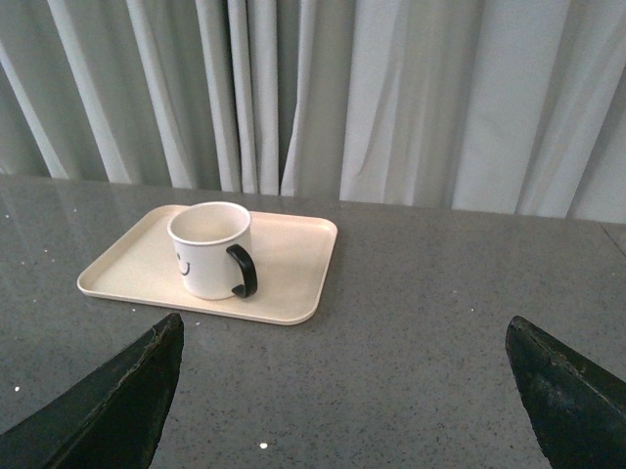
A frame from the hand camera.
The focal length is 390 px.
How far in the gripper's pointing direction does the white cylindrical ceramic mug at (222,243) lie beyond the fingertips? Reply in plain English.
Roughly 28.7 centimetres ahead of the tips.
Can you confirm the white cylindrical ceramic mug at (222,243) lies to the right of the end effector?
no
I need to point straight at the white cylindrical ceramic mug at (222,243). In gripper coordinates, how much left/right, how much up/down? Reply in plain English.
Shift 10.7 centimetres left and 14.6 centimetres down.
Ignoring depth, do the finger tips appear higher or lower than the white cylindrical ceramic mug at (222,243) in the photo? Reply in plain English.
The finger tips are lower in the photo.
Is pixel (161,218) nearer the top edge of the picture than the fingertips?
Yes.
